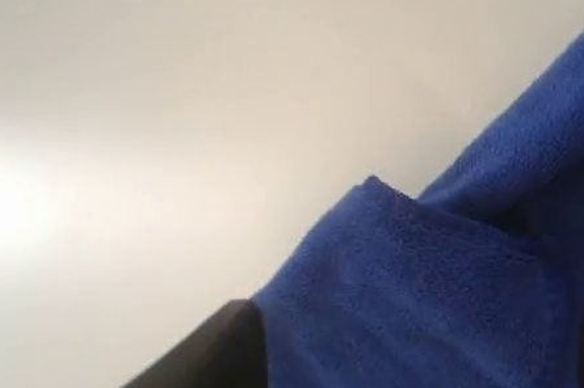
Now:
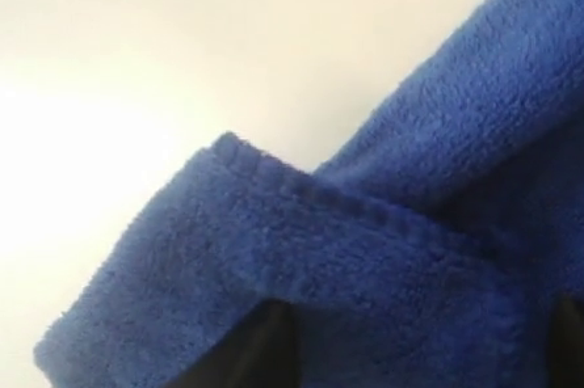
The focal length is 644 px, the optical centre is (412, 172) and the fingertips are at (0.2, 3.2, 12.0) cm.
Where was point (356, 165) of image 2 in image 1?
[455, 184]
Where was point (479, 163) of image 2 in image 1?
[540, 178]
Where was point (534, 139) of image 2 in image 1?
[573, 164]
